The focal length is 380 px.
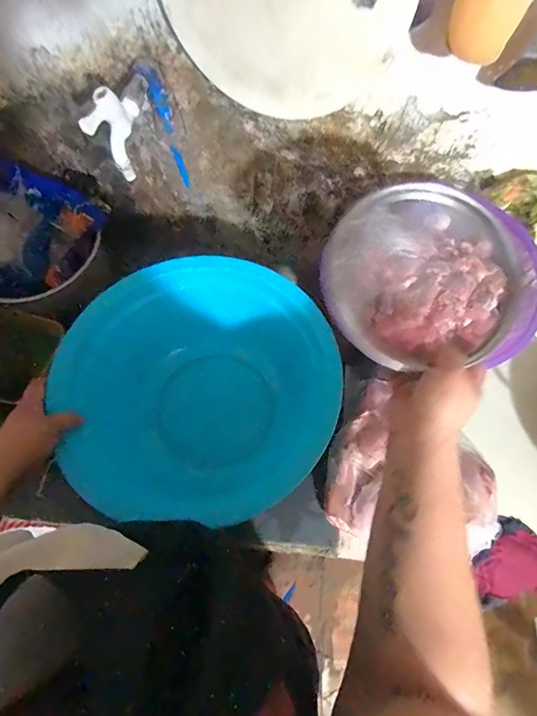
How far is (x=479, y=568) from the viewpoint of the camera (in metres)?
0.556

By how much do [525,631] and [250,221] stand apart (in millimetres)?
1548

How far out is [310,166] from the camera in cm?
68.3

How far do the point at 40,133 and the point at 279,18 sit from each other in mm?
460

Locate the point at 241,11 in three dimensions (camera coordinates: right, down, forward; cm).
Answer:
(-3.0, -38.8, 44.8)

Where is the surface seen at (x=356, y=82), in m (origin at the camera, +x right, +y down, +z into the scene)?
(0.110, -0.344, 0.494)

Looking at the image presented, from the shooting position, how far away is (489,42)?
1.376 ft

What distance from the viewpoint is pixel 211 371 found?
0.682 meters

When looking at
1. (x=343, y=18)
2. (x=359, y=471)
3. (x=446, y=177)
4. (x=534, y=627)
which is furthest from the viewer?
(x=534, y=627)

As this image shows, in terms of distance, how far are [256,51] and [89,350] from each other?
463 mm

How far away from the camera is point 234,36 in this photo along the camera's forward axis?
0.471 metres

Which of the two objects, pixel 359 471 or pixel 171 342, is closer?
pixel 359 471

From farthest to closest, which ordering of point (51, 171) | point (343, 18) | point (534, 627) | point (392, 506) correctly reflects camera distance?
point (534, 627), point (51, 171), point (343, 18), point (392, 506)

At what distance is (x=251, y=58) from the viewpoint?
48.4 centimetres

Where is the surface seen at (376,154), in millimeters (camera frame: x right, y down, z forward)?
(181, -337, 650)

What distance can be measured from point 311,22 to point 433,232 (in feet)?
1.024

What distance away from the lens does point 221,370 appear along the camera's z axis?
68.3 cm

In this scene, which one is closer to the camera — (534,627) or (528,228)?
(528,228)

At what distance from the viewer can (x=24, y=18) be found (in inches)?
20.93

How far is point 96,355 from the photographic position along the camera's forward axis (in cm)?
61.2

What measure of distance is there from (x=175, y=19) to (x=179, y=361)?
45.6 cm

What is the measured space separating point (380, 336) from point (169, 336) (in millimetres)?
342

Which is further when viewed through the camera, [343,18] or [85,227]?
[85,227]
